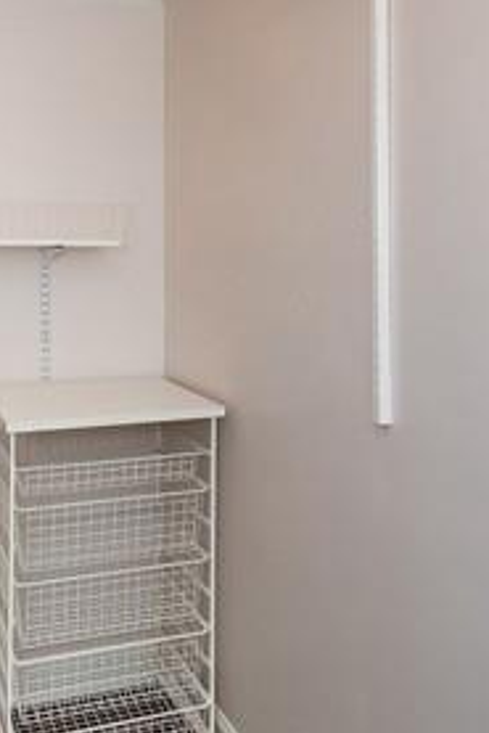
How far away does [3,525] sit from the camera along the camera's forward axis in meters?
2.75

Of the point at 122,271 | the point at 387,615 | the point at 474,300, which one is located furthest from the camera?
the point at 122,271

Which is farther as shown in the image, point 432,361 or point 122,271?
point 122,271

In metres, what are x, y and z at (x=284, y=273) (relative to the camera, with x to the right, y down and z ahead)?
(0.10, -0.23, 2.18)

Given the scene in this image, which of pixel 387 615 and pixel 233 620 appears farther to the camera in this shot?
pixel 233 620

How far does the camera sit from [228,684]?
2625 millimetres

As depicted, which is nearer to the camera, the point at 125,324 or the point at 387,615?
the point at 387,615

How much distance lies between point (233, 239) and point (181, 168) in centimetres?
51

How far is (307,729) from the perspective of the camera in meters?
2.18

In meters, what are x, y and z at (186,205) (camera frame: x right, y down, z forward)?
(-0.19, -0.52, 2.80)

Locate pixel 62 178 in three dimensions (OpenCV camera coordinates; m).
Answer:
(-0.61, -0.63, 2.87)

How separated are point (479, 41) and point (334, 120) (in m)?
0.51

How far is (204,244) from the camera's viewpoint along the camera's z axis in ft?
8.74

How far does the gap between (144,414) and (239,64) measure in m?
0.99

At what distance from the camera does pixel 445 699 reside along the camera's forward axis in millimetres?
1665

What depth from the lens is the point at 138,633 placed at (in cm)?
310

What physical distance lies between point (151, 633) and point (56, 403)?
38.4 inches

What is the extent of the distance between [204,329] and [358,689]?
3.73 ft

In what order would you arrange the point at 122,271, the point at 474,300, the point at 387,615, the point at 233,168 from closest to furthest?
the point at 474,300
the point at 387,615
the point at 233,168
the point at 122,271

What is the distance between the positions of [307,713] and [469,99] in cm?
145

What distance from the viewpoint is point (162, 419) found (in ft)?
8.07

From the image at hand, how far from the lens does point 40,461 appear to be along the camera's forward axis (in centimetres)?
292

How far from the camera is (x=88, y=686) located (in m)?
3.02
